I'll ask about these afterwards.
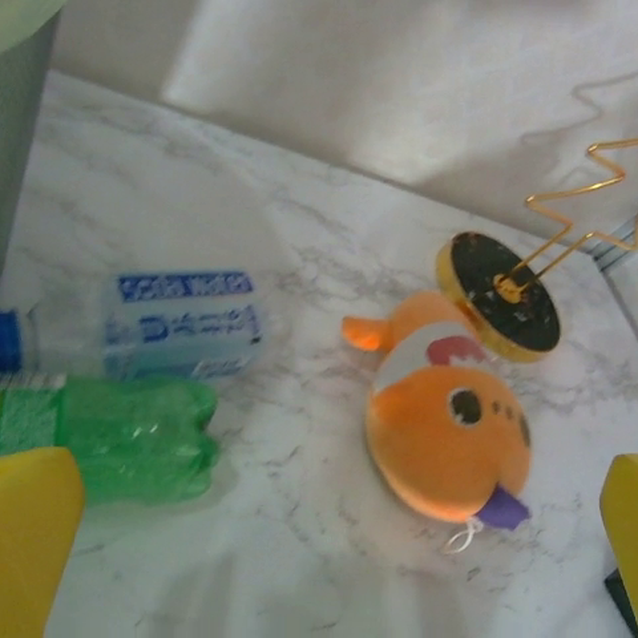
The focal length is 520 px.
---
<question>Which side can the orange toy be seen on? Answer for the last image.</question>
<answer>Right.</answer>
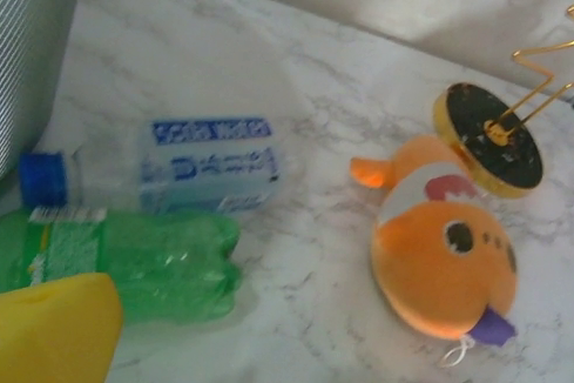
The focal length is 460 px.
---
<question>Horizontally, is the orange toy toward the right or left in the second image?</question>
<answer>Right.</answer>
